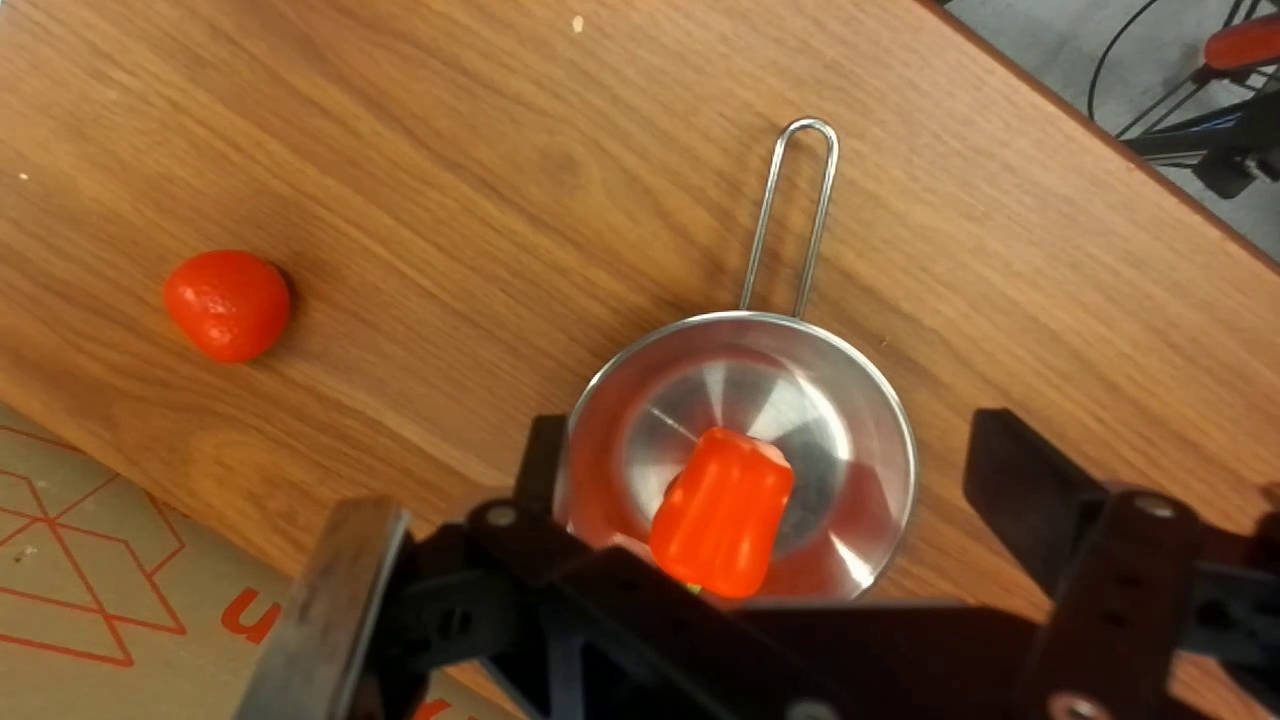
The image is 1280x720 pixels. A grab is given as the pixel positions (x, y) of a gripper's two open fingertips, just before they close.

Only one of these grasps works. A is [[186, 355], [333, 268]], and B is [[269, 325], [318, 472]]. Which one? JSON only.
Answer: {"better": "A", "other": "finger_hits_object"}

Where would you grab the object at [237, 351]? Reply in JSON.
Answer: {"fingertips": [[219, 221], [278, 376]]}

